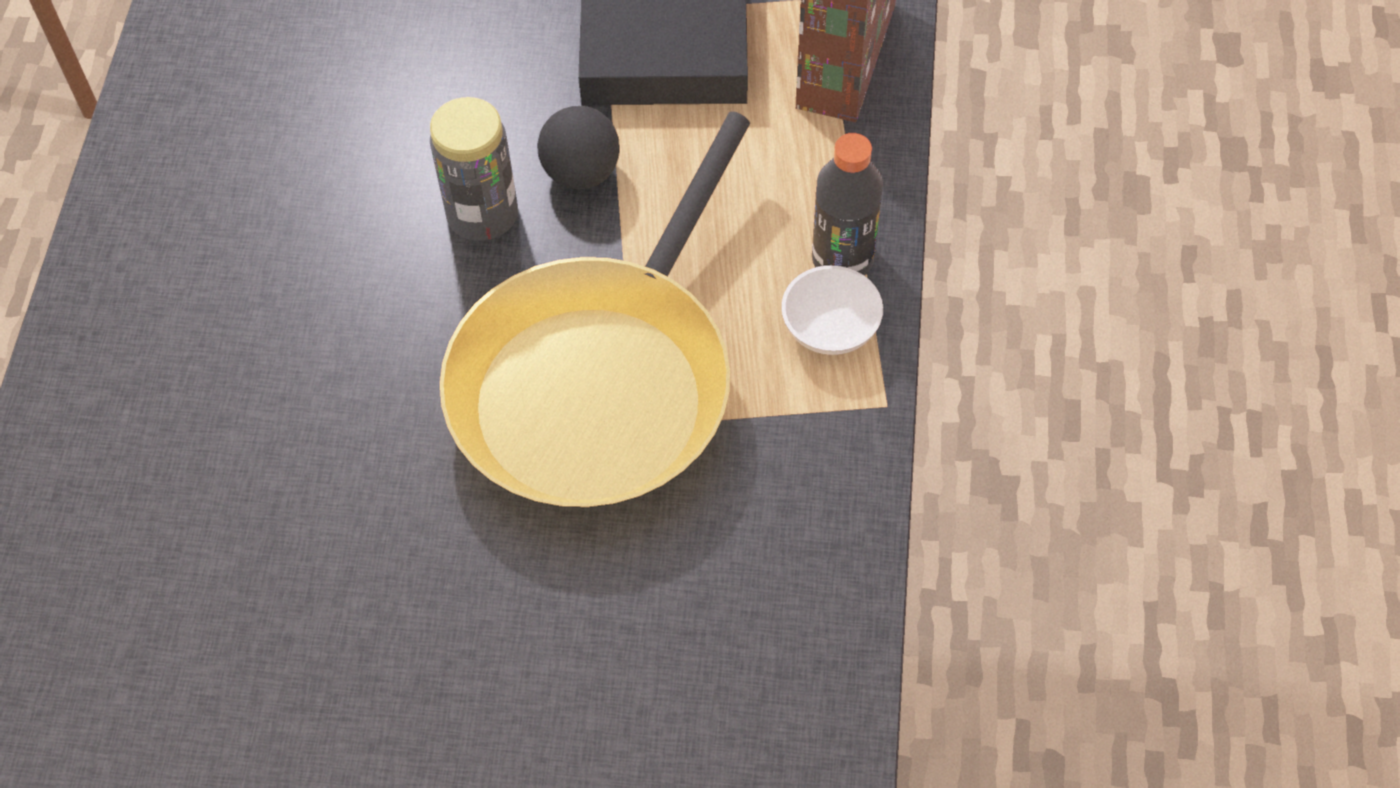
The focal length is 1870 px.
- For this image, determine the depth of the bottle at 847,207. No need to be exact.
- 1.6 m
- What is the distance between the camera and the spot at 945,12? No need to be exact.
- 2.9 m
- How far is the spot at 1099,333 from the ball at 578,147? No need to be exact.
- 1.2 m
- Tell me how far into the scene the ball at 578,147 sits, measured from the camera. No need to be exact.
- 1.6 m
